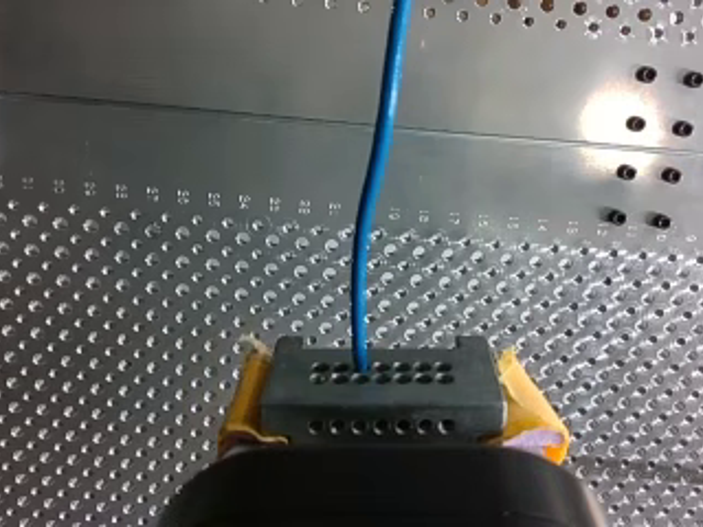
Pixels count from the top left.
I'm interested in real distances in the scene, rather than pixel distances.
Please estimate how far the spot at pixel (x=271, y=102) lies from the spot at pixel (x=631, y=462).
36.8 centimetres
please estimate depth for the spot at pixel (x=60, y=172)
43.8 centimetres
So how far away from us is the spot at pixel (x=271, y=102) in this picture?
42.2 centimetres
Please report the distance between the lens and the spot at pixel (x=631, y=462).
48.9 centimetres
